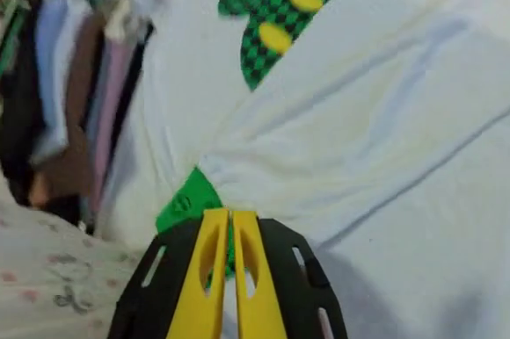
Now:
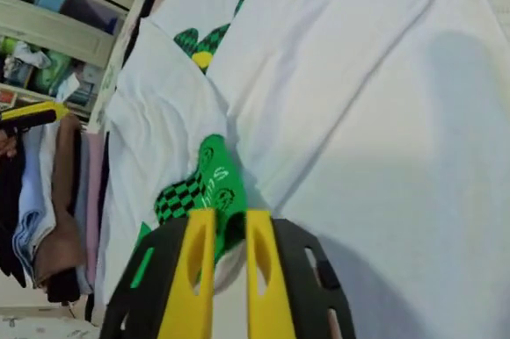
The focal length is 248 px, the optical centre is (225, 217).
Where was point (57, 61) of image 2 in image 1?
out of view
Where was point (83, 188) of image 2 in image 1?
[98, 102]
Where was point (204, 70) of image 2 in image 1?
[303, 18]
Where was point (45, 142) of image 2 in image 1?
[63, 36]
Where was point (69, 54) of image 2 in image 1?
out of view
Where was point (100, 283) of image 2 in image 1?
[106, 214]
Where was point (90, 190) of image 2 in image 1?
[106, 105]
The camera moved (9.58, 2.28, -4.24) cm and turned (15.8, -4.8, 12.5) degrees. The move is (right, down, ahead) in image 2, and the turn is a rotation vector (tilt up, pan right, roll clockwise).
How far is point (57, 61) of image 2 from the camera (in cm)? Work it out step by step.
In image 1: out of view, so can't triangulate
Estimated depth ≈ 194.5 cm
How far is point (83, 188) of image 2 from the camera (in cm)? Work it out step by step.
In image 1: (98, 102)
Lens distortion: too large to triangulate
Estimated depth ≈ 55.6 cm
